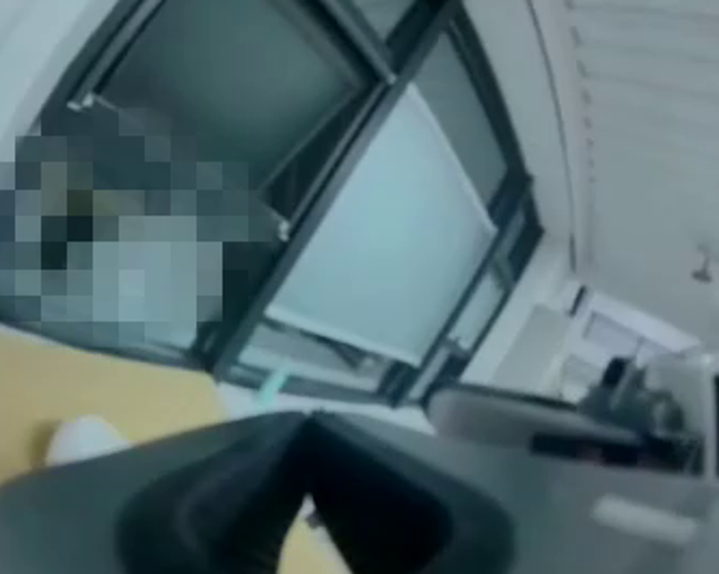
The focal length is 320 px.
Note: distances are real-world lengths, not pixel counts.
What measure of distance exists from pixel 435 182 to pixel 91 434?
1809 millimetres

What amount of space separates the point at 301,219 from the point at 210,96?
56.8cm

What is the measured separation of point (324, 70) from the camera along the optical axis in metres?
1.150

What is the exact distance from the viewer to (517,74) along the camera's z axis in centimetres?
159.3

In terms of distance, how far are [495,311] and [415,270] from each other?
1585 mm

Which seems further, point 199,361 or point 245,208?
point 199,361

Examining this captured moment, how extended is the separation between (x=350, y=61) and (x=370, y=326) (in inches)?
54.83

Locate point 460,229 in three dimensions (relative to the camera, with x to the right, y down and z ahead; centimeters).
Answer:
(67.6, -36.8, 213.5)

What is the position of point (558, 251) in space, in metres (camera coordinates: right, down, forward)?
(1.959, -0.311, 3.048)

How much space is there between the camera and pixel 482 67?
161.5cm

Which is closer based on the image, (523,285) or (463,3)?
(463,3)

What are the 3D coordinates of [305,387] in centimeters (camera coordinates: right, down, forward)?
(-29.7, 58.1, 183.0)

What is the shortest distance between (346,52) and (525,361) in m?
2.889

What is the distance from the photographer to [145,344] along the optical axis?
3.574 ft

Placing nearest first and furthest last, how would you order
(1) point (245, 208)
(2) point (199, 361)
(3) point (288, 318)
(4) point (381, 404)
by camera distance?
(1) point (245, 208) → (2) point (199, 361) → (3) point (288, 318) → (4) point (381, 404)

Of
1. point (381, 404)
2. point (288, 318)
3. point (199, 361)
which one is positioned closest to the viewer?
point (199, 361)

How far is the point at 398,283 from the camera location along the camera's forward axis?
1926mm

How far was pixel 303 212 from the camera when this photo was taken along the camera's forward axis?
46.70 inches

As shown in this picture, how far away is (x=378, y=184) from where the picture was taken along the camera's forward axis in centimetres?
150.0

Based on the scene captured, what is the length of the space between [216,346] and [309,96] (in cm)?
109.1

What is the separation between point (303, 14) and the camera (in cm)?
91.9

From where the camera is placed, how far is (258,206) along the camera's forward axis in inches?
42.08

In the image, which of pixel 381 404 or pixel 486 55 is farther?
pixel 381 404
